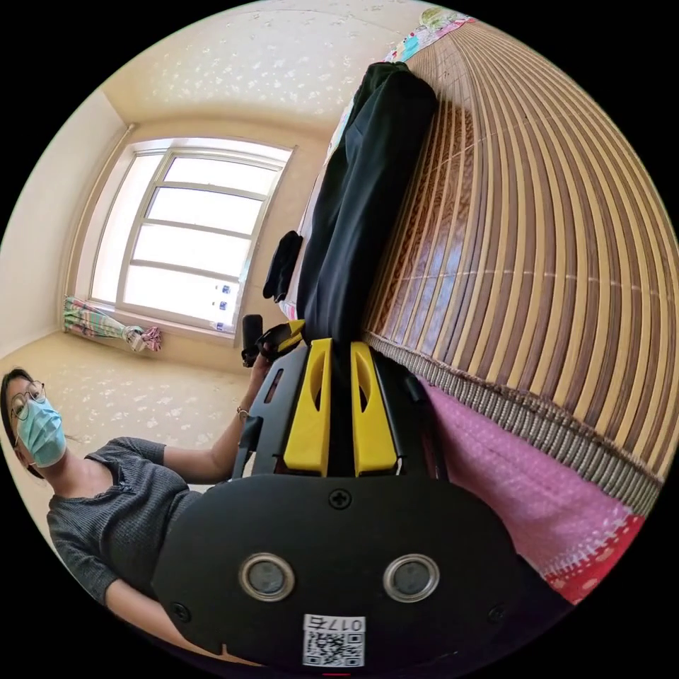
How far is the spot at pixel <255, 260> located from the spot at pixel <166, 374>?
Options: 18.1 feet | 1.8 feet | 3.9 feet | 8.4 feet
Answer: 3.9 feet
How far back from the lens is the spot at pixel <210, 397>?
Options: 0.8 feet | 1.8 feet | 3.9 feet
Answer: 3.9 feet
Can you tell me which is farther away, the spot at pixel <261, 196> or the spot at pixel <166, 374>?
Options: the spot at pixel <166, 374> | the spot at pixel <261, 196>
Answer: the spot at pixel <261, 196>
